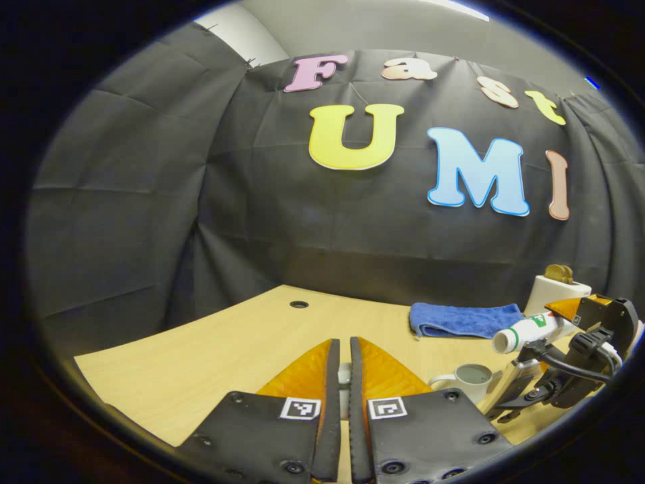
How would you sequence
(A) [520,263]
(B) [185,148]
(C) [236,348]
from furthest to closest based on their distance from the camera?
(B) [185,148] → (A) [520,263] → (C) [236,348]

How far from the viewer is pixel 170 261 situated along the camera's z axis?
65.5 centimetres

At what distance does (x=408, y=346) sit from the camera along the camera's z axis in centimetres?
39.5

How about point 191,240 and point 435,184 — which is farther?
point 191,240

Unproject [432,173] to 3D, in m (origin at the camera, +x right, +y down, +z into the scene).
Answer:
(0.361, -0.261, 0.608)

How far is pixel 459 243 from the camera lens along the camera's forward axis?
22.60 inches

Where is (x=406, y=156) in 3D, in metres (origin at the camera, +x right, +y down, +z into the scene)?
(0.283, -0.337, 0.637)

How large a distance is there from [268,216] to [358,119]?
1.795 ft

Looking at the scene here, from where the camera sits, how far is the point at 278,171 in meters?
0.727

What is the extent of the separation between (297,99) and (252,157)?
15.27 inches

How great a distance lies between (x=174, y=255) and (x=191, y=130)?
56.7 cm

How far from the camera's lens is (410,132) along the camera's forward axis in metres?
0.635

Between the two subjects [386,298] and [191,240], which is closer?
[386,298]

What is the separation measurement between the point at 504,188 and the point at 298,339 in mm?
800

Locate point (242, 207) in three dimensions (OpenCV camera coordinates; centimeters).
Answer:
(-30.7, -14.8, 76.2)

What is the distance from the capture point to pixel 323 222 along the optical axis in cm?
71.5

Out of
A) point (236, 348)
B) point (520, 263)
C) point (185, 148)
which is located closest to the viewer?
point (236, 348)

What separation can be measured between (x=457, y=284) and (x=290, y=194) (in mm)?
665

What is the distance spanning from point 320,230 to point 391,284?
1.031 feet

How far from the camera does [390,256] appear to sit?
2.136ft

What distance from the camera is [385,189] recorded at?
0.656 metres

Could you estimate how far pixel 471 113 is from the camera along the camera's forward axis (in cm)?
54.6

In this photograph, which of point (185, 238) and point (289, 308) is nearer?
point (289, 308)
